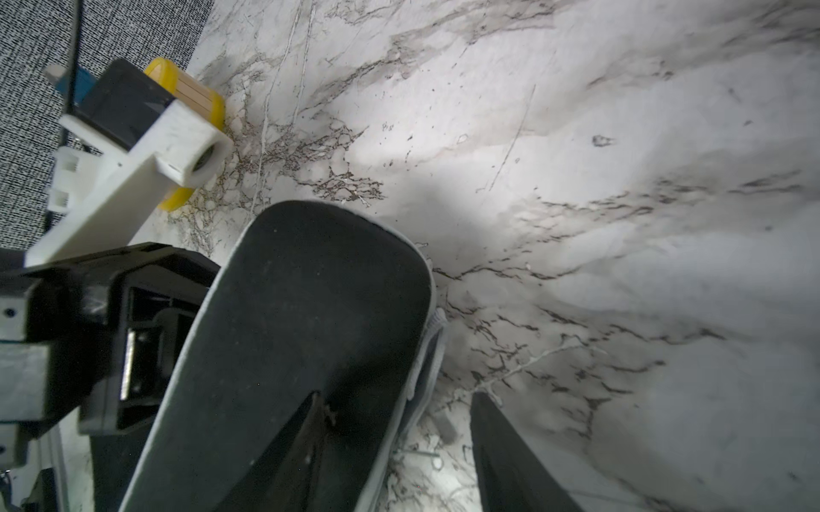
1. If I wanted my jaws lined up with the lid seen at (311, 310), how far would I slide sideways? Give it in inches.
1.2 inches left
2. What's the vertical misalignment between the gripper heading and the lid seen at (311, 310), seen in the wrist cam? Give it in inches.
1.1 inches up
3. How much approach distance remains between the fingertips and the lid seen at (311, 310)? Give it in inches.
around 0.5 inches
